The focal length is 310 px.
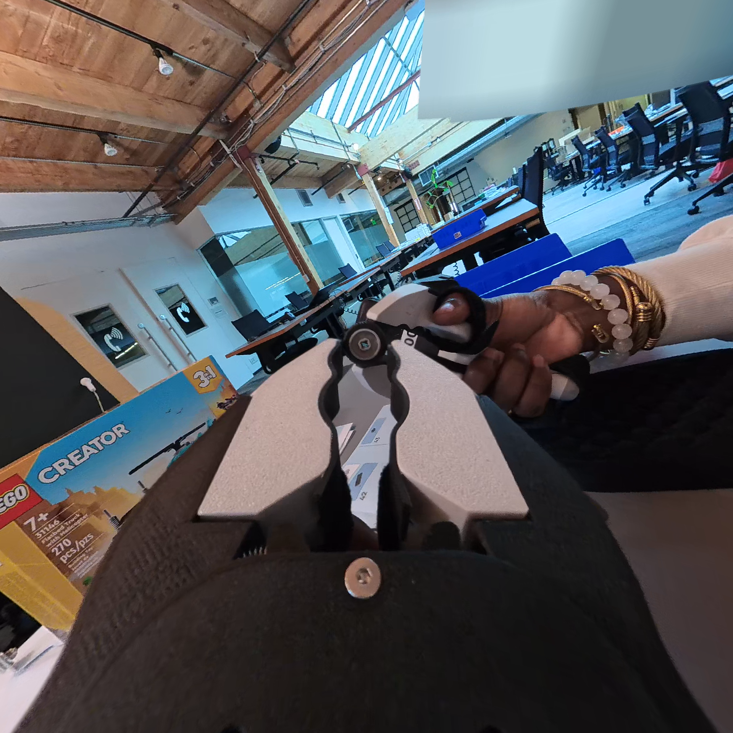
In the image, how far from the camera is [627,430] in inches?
8.48

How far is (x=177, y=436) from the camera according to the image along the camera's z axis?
0.366 meters

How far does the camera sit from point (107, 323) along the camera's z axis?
4082 millimetres

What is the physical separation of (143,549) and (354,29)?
4.865 m

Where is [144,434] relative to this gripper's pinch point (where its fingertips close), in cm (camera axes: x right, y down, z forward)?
(-24.3, 8.4, 19.4)

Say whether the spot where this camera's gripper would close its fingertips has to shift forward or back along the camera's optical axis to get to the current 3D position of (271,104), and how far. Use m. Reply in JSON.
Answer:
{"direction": "forward", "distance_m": 3.649}

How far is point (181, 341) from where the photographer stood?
481.2 cm

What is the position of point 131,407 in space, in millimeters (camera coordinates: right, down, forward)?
(-255, 45, 334)

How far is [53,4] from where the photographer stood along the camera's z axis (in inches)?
87.06

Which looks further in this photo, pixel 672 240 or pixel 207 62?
pixel 207 62

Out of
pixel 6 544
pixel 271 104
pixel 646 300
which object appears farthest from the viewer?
pixel 271 104

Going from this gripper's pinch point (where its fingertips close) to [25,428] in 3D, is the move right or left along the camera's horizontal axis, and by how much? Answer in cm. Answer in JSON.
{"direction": "left", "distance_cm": 37.7}

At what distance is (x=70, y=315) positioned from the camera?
3.788 m

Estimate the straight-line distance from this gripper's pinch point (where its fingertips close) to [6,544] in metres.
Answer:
0.327

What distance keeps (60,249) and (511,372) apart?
18.310 feet

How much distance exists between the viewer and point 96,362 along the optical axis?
421 millimetres

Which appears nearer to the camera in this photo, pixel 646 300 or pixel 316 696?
pixel 316 696

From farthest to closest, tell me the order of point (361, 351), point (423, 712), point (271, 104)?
point (271, 104) > point (361, 351) > point (423, 712)

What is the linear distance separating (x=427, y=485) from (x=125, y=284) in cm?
566.1

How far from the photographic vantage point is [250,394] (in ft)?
0.316

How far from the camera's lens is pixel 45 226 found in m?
3.504

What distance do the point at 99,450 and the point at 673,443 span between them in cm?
46.6

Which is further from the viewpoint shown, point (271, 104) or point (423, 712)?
point (271, 104)

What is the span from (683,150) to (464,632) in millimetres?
4806

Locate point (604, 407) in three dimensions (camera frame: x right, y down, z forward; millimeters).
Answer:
(188, 32, 243)

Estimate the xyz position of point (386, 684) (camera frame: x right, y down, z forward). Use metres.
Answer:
(0.003, 0.041, 0.039)

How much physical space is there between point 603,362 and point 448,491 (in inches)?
13.26
